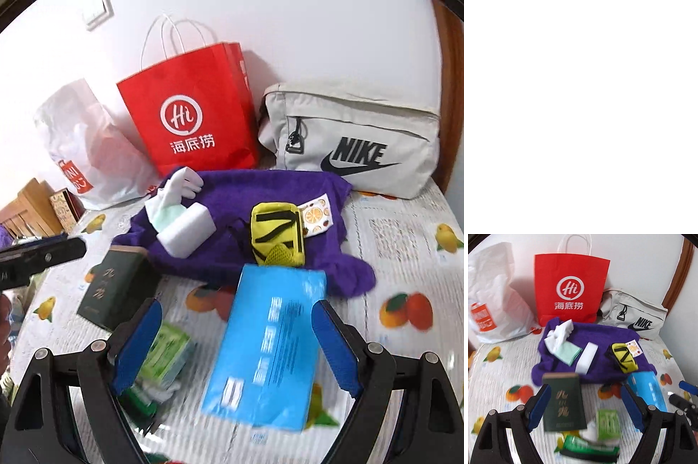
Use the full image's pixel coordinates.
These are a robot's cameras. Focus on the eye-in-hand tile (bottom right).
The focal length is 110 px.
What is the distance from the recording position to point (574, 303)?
348 millimetres

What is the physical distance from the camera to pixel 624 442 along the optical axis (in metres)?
0.176

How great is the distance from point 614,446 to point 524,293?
57.9 centimetres

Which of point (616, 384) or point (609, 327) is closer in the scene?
point (616, 384)

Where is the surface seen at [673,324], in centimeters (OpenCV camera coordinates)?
(57.9, -17.5, 51.0)

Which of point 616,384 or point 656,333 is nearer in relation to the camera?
point 616,384

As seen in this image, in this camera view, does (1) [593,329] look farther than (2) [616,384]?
Yes

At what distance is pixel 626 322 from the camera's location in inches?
15.67

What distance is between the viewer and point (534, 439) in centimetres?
15.9

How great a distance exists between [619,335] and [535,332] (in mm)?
322

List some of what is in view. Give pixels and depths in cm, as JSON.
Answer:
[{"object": "white glove", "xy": [561, 334], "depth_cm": 30.7}, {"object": "grey sling bag", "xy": [633, 315], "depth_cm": 38.1}, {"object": "white sponge block", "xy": [587, 357], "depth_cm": 26.4}, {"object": "dark green box", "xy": [563, 400], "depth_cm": 18.1}, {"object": "red paper bag", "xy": [570, 289], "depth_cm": 30.5}, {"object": "yellow pouch", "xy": [625, 358], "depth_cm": 32.5}]

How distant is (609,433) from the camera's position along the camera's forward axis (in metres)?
0.167

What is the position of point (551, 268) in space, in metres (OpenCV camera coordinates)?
(-0.093, -0.234, 0.239)

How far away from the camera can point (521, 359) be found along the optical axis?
289 millimetres

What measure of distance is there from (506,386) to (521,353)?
0.114 metres

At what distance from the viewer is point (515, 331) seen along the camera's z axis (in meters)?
0.305

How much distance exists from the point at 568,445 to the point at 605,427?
8.9cm

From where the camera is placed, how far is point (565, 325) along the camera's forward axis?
0.316 m
